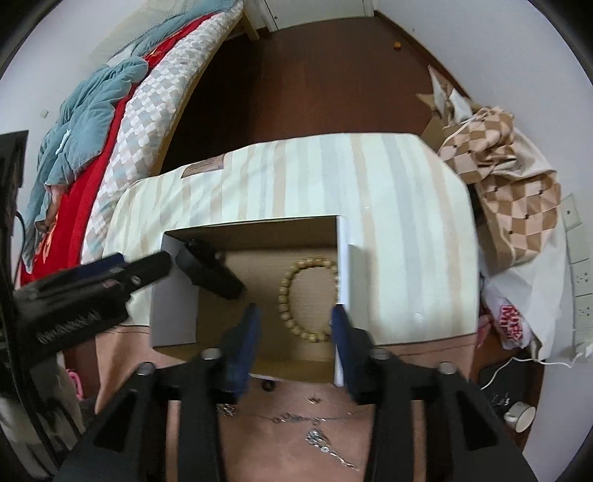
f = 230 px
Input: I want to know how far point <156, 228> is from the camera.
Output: 30.1 centimeters
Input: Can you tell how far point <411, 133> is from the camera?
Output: 72.4 centimeters
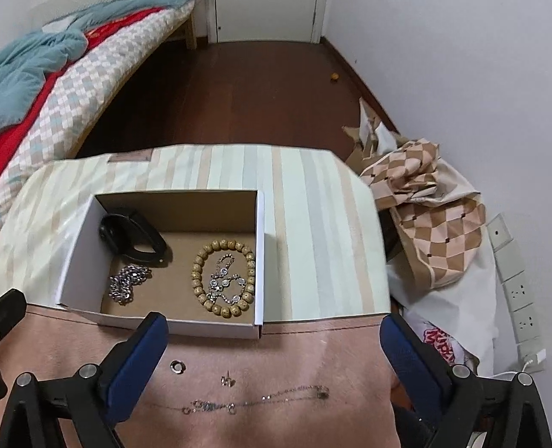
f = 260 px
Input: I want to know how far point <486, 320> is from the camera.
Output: 46.6 centimeters
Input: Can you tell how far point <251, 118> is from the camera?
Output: 115.2 centimeters
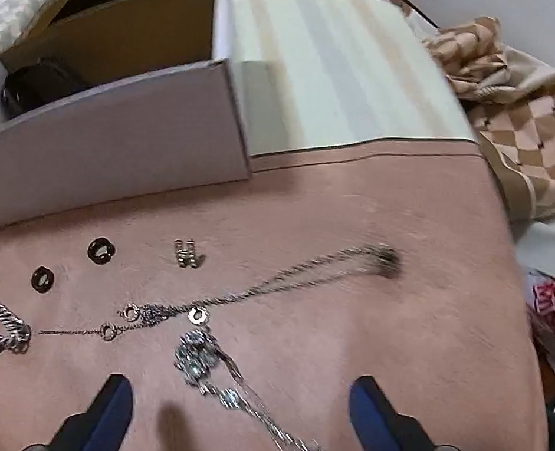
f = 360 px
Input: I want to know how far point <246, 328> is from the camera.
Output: 14.3 centimeters
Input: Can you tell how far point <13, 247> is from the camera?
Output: 17.6 centimeters
